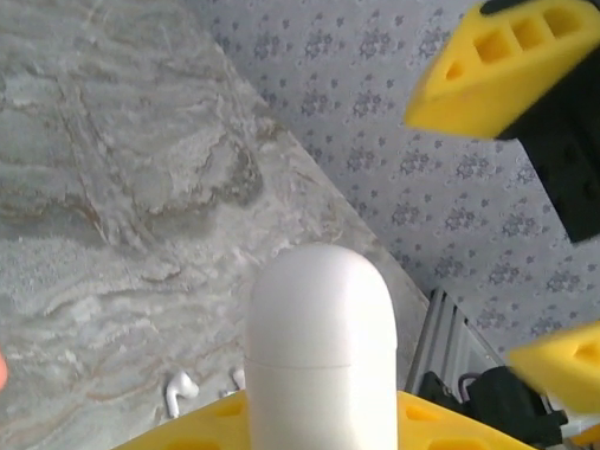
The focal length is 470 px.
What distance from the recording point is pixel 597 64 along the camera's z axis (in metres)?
0.14

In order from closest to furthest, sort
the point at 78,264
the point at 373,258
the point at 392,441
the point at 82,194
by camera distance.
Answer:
the point at 392,441 < the point at 78,264 < the point at 82,194 < the point at 373,258

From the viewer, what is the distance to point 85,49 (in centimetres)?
48.1

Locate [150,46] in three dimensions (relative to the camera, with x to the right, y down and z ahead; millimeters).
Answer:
(-179, -213, 568)

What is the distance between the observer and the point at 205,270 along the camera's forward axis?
0.43 m

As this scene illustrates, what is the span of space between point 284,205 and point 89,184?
249 millimetres

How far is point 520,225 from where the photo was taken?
69.1 cm

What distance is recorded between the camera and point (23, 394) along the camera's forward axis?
0.27m

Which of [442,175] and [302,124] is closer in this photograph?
[442,175]

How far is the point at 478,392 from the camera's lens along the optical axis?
1.402ft

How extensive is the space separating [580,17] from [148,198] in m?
0.37

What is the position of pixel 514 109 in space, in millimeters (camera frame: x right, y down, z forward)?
(75, -40, 162)

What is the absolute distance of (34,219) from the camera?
1.102 feet

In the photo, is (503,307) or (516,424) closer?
(516,424)

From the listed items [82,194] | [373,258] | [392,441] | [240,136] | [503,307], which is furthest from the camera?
[503,307]

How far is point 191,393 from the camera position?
33.9 centimetres

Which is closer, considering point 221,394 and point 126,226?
point 221,394

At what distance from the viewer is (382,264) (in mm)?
685

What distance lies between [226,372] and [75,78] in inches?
12.14

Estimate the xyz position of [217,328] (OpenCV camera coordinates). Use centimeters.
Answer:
(-7.1, 8.9, 39.7)

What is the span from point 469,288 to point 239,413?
748 mm

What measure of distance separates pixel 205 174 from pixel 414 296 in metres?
0.37

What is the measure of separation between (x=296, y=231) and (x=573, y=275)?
43.7 centimetres
